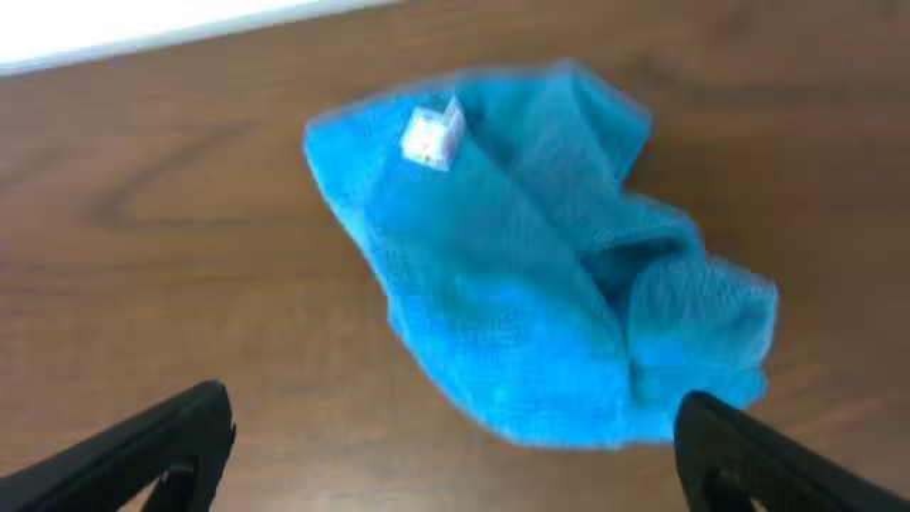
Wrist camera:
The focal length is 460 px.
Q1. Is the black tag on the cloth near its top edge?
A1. The tag is white, not black.

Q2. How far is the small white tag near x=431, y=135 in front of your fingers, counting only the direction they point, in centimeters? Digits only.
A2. 13.3

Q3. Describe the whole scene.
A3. A crumpled blue cloth with a small white tag lies on a brown wood-grained surface. Two dark gripper fingers show at the bottom corners, and part of something white is at the top left.

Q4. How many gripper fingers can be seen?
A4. There are two gripper fingers in view.

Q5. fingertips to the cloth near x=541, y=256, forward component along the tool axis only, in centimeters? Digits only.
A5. 9.0

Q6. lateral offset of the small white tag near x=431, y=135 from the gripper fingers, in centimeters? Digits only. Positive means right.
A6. -0.9

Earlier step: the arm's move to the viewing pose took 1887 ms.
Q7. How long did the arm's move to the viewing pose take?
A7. 1887 ms

